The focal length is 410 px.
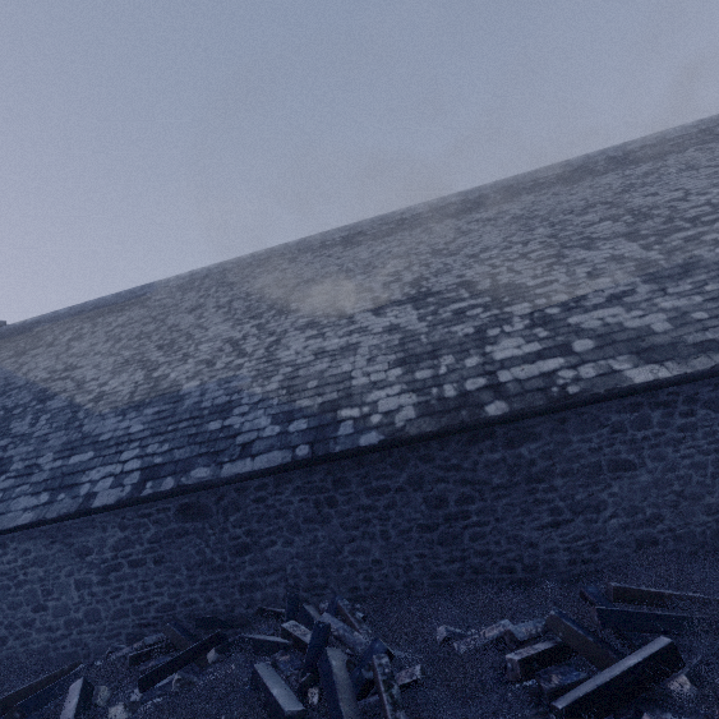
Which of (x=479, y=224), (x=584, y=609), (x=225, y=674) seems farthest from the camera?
(x=479, y=224)

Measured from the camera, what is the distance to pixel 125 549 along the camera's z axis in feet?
23.7

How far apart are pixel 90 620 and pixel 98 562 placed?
3.49 feet

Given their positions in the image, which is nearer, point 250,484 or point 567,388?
point 567,388

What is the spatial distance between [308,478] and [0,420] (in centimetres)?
880

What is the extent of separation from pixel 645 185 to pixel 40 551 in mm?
15682

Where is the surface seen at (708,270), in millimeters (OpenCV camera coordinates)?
(6324, -1608, 7332)

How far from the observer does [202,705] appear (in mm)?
4957

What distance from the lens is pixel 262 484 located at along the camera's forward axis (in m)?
6.90

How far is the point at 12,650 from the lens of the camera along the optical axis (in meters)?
7.50

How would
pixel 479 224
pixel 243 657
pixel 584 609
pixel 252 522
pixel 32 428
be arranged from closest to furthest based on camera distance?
pixel 584 609
pixel 243 657
pixel 252 522
pixel 32 428
pixel 479 224

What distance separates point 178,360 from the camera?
1004 cm

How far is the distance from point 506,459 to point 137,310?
12017 millimetres

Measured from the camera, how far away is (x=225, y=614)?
22.6 ft

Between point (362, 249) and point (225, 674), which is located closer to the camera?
point (225, 674)

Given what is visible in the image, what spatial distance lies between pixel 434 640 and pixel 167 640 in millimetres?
4597

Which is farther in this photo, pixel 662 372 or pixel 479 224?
pixel 479 224

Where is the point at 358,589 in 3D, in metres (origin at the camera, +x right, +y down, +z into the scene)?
(-0.01, 3.79, 6.56)

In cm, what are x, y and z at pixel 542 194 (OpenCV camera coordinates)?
(529, -474, 1191)

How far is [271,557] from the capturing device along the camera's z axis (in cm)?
681

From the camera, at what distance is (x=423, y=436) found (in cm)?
633

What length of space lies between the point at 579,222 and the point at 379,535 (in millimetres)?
8720

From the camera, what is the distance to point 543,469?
6.20m
